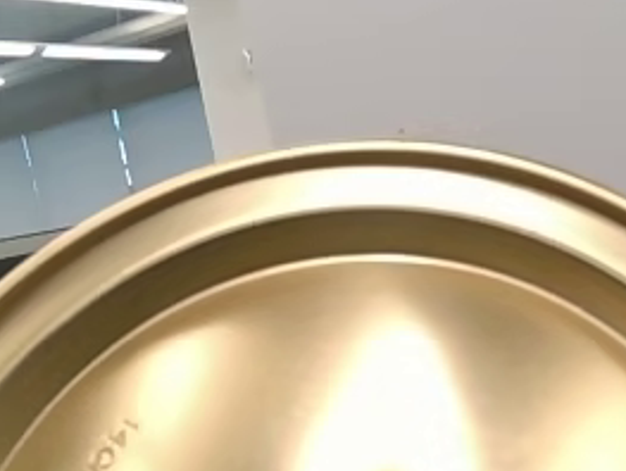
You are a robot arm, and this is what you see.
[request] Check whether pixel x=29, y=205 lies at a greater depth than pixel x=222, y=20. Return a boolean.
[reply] true
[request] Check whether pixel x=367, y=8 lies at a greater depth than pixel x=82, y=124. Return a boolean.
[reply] false
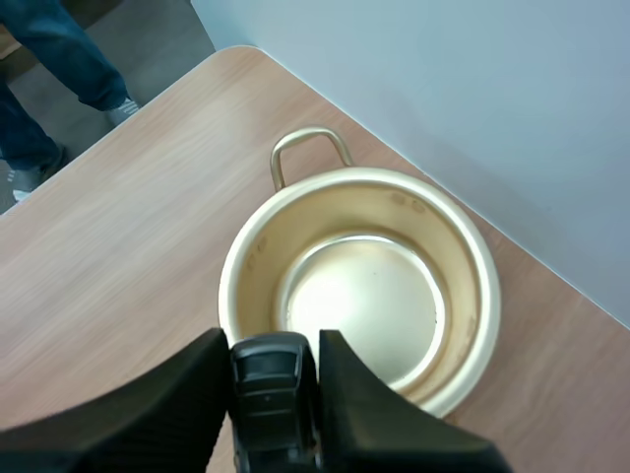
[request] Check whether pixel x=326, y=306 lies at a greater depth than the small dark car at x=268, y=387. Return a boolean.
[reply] true
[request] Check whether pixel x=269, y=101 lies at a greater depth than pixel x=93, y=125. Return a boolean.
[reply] false
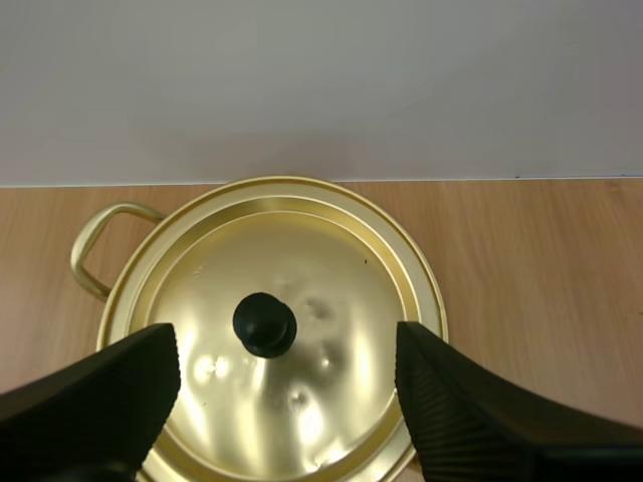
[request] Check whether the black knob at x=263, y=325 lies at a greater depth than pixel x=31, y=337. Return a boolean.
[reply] false
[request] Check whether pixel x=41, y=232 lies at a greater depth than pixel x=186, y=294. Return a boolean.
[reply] true
